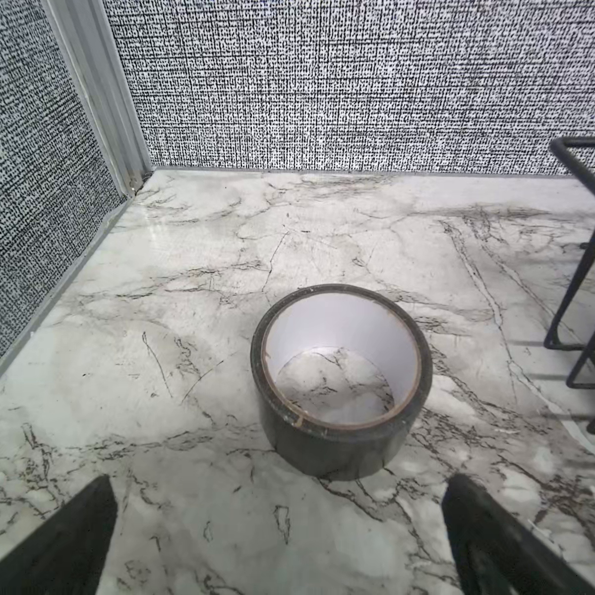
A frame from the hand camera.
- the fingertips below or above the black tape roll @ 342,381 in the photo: below
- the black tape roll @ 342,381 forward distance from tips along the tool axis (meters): 0.112
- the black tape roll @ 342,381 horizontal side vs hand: right
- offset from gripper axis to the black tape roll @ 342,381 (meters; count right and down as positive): 0.046, 0.051
